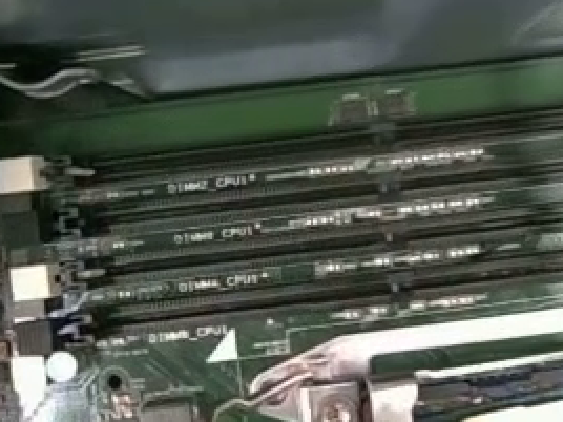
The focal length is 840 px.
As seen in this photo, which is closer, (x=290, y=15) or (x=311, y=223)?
(x=290, y=15)

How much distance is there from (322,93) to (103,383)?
2.94 inches

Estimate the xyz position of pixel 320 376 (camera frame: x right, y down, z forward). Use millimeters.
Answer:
(8, 34, 171)

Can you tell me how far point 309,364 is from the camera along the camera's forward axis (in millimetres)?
172

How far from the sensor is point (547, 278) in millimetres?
171

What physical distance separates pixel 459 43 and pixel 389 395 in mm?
70

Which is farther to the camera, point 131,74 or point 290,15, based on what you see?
point 131,74

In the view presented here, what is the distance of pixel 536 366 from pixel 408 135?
0.055m

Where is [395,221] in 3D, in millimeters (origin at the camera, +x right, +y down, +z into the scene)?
(24, 2, 172)

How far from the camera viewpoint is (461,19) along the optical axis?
142 millimetres

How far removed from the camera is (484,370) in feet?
0.557

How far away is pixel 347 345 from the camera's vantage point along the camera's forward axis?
0.172 meters

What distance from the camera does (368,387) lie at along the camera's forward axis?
16.6 centimetres

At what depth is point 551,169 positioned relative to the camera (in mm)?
171

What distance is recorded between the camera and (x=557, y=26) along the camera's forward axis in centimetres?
15.5

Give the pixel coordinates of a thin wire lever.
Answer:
(240, 404)

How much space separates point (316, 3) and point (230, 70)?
0.148 ft
